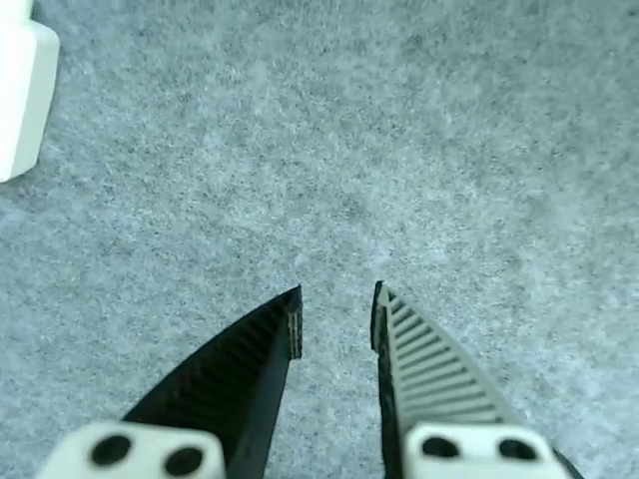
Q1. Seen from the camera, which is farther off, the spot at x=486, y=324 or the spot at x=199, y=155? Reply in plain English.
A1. It's the spot at x=486, y=324.

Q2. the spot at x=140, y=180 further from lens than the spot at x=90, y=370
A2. no

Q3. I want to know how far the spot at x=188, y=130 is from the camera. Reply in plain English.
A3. Close to 15.3 cm.

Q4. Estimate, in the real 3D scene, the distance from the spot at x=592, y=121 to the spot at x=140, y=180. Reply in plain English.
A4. 15.7 cm or so.

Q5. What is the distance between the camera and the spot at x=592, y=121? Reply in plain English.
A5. The camera is 15.3 cm from the spot at x=592, y=121.

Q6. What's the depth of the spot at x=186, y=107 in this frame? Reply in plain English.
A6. The camera is 15.0 cm from the spot at x=186, y=107.

